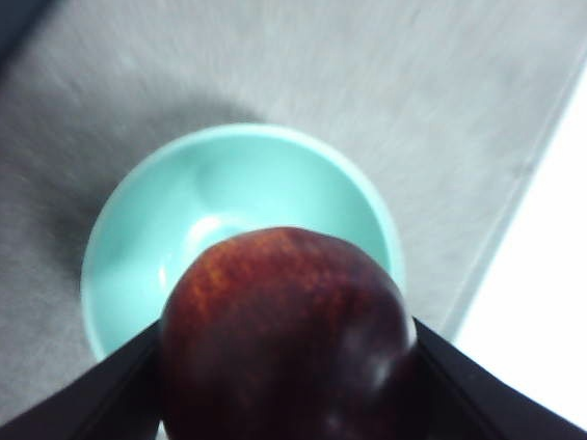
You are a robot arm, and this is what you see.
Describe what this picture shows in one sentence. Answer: A dark red, plum-like fruit is held by black gripper fingers in front of a light turquoise bowl on a mottled grey surface, with a bright white area at the right.
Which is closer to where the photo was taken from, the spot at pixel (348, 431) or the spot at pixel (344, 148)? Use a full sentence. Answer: The spot at pixel (348, 431) and the spot at pixel (344, 148) differ in depth, and the closer of them is the spot at pixel (348, 431).
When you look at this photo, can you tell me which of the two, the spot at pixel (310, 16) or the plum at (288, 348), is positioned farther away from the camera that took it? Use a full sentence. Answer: Of the spot at pixel (310, 16) and the plum at (288, 348), the camera is farther from the spot at pixel (310, 16).
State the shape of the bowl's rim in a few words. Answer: Round, like a circle
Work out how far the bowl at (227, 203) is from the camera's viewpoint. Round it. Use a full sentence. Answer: The camera sees the bowl at (227, 203) at a depth of 9 in.
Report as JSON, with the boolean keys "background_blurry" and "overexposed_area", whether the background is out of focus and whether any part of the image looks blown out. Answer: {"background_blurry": true, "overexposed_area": true}
